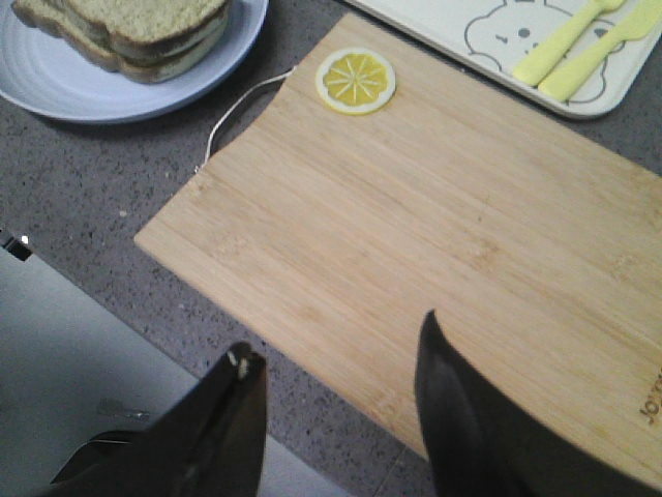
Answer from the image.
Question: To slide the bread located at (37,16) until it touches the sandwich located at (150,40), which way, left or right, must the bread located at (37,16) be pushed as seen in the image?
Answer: Right.

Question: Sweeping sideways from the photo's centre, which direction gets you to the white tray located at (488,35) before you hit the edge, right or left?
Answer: Right.

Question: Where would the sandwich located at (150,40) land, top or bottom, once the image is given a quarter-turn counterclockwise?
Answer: Bottom.

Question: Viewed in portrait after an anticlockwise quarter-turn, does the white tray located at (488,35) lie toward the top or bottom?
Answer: Top.

